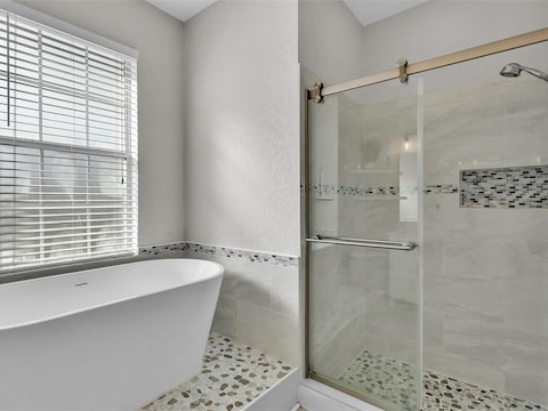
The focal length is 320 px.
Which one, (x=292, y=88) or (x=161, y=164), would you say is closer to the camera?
(x=292, y=88)

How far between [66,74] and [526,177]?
9.74 feet

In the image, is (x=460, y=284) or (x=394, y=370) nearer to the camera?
(x=394, y=370)

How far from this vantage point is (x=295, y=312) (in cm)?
207

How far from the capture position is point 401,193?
1757mm

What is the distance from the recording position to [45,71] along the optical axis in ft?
6.12

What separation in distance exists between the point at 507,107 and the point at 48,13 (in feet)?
9.52

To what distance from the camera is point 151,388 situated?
5.26 ft

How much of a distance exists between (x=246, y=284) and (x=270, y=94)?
4.47 feet

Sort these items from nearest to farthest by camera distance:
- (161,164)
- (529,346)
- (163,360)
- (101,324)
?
(101,324) → (163,360) → (529,346) → (161,164)

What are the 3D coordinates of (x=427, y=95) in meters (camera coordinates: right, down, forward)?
(1.05, -0.76, 2.31)

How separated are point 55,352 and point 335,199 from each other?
1.67m

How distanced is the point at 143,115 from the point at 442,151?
7.22ft

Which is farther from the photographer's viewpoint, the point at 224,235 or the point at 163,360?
the point at 224,235

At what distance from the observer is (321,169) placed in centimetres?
210

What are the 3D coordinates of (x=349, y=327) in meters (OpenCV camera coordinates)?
(0.48, 0.78, 2.08)

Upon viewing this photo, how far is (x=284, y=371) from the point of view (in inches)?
78.4

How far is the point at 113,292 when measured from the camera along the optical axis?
6.79 feet

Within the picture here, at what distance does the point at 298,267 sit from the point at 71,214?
5.08 feet

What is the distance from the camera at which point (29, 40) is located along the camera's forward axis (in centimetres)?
178

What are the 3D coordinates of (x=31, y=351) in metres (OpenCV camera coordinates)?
(-0.96, 0.57, 1.15)

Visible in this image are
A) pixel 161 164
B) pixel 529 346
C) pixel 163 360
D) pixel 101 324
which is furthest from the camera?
pixel 161 164

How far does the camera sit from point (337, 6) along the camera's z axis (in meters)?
2.52
